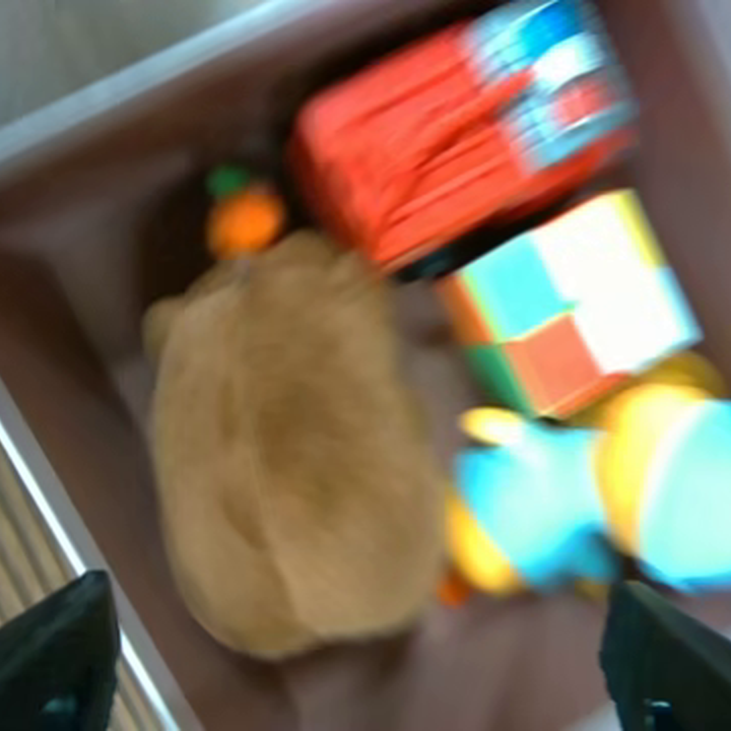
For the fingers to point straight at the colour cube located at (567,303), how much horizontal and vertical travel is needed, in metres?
0.057 meters right and 0.006 meters up.
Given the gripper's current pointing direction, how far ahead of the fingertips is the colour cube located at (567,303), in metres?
0.115 meters.
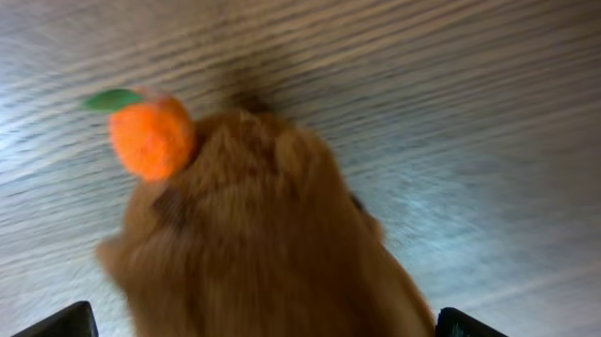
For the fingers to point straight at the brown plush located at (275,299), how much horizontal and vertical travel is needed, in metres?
0.001 meters right and 0.018 meters up.
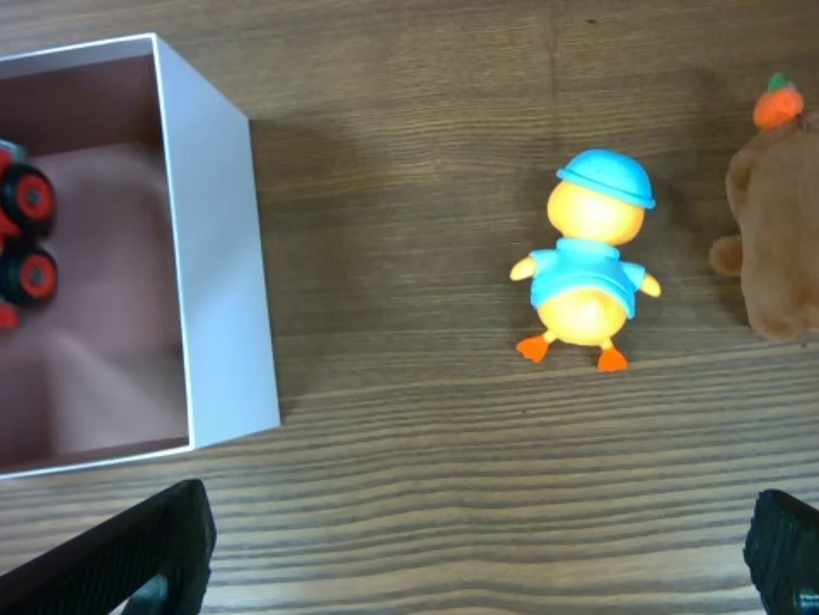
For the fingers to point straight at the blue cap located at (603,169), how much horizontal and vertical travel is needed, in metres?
0.056 meters right and 0.017 meters up.
